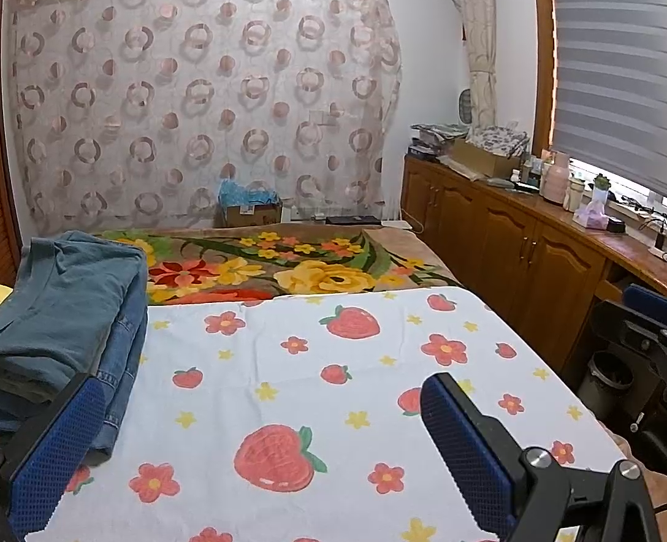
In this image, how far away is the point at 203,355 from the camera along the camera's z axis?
41.0 cm

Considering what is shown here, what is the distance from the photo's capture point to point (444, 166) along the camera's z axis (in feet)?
6.614

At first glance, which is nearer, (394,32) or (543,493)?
(543,493)

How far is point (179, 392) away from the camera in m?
0.353

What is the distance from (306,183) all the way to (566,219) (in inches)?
55.04

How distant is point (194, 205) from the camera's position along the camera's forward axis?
6.499 feet

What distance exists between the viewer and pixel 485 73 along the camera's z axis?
6.196 feet

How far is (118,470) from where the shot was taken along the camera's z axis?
25.1cm

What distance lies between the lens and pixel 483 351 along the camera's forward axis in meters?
0.478

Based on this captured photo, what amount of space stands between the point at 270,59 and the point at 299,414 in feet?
6.376

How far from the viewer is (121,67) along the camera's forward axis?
5.024 feet

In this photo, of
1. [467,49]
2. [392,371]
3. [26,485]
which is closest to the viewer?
[26,485]

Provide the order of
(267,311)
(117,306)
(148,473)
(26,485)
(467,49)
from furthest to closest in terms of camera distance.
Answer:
(467,49)
(267,311)
(117,306)
(148,473)
(26,485)

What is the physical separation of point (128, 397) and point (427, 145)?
214.2cm

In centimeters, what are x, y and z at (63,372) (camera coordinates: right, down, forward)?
(-20.2, 7.9, 22.9)

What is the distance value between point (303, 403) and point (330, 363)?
0.071 m

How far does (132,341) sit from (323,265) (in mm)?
963

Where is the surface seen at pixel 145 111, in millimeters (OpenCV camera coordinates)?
(-941, -843, 1682)

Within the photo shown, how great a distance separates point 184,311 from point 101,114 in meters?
1.726

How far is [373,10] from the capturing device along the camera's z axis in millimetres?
1829

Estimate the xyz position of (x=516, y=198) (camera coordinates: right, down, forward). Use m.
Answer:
(0.856, -0.328, 1.594)

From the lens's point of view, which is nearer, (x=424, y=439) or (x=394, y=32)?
(x=424, y=439)

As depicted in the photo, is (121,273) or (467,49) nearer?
(121,273)
